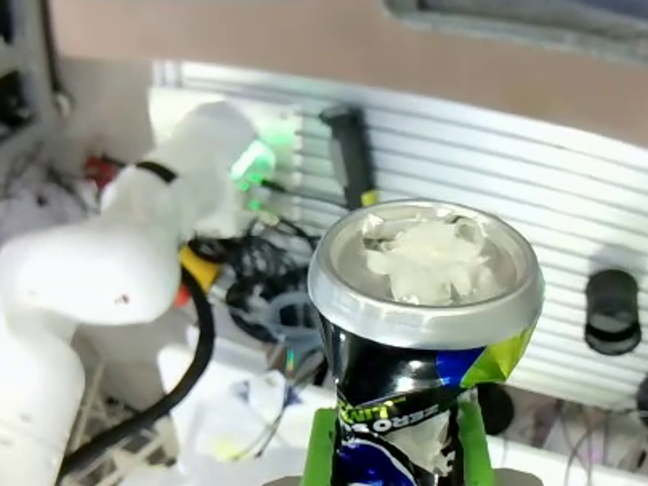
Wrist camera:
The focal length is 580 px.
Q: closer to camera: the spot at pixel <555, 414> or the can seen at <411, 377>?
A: Going with the can seen at <411, 377>.
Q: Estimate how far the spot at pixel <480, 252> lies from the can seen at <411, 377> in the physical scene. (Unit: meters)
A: Approximately 0.031 meters.
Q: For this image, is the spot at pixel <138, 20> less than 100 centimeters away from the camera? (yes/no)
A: Yes
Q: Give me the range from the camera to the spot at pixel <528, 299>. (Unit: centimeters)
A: 11.7 centimeters, roughly.
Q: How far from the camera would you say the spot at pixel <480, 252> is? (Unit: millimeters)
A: Roughly 126 millimeters from the viewpoint.
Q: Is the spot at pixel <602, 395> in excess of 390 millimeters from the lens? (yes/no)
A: Yes
